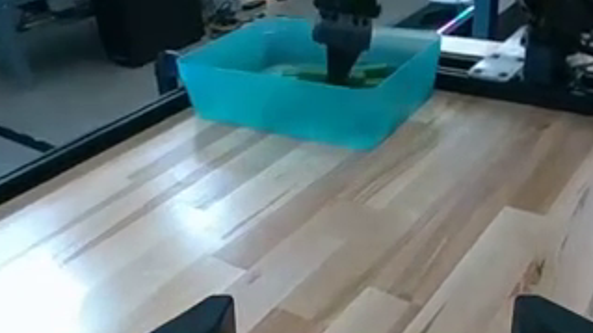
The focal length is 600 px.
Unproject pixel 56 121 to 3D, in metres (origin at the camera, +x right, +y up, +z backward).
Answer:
(-1.195, 0.216, -3.100)

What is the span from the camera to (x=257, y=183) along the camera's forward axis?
56.8cm

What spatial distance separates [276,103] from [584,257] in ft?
1.120

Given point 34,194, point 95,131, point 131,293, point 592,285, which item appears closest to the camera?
point 592,285

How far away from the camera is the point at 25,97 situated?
3.434m

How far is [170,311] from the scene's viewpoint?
16.58 inches

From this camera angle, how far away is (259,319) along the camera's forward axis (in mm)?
402

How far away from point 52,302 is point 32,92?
334.2 cm

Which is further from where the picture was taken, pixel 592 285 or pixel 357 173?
pixel 357 173

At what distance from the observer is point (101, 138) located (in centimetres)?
66.8

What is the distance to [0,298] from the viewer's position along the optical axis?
17.88 inches

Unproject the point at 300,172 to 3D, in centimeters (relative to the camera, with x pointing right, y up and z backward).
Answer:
(0.4, -0.6, -57.8)

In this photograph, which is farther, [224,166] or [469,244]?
[224,166]

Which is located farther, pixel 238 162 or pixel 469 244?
pixel 238 162

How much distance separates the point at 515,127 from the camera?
61.4cm

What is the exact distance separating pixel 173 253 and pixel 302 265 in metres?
0.107

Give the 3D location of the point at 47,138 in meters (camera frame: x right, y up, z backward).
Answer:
(-1.175, 0.126, -2.928)

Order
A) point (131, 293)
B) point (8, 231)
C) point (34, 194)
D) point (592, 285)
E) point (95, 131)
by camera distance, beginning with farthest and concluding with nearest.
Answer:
point (95, 131), point (34, 194), point (8, 231), point (131, 293), point (592, 285)

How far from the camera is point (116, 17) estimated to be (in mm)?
3593

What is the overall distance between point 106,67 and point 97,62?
0.161 meters

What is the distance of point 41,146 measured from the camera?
2.838m

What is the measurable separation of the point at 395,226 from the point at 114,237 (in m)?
0.235

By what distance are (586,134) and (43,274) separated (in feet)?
1.666
